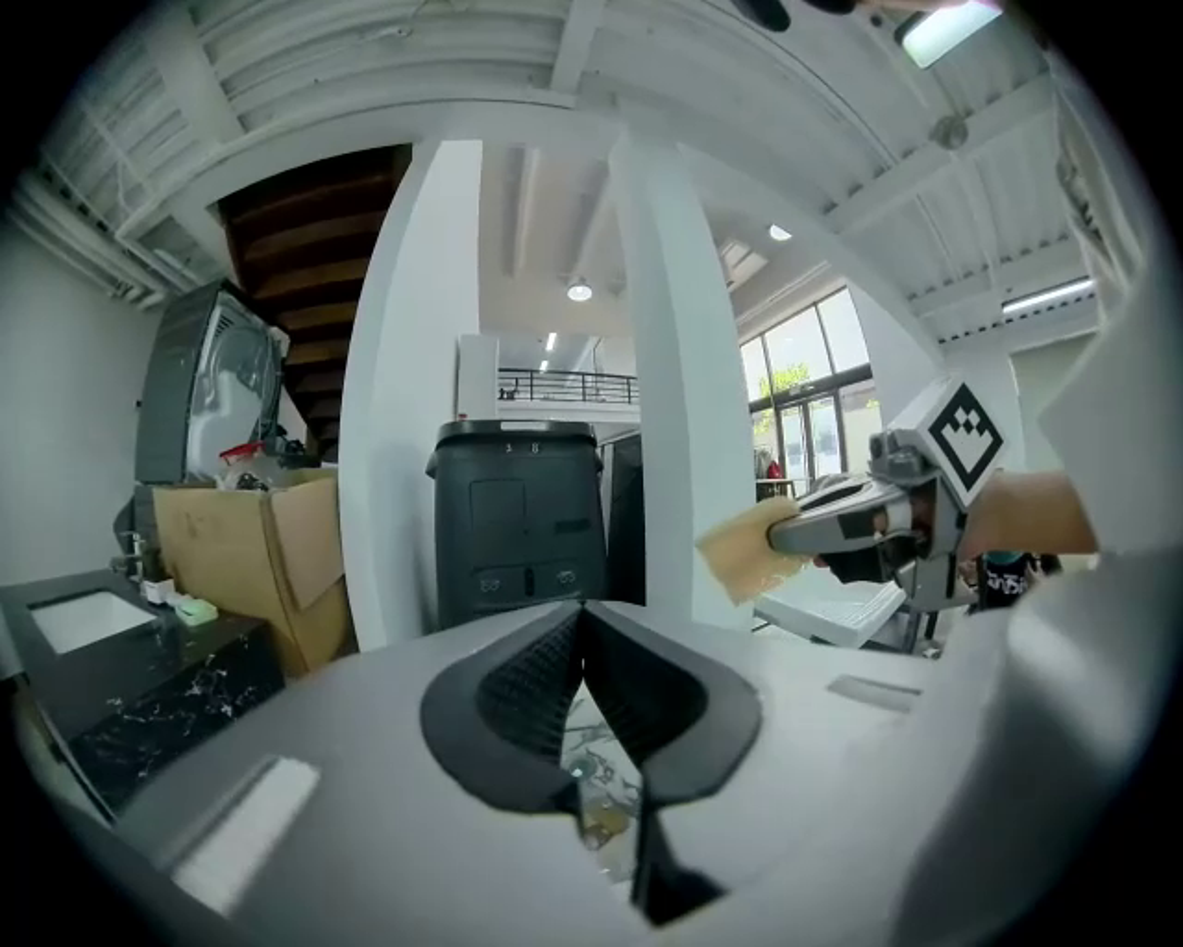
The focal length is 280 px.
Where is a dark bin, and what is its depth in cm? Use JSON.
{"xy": [520, 520], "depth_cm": 80.2}
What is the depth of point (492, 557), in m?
0.77
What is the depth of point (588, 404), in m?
6.52
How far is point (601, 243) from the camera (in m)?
4.25
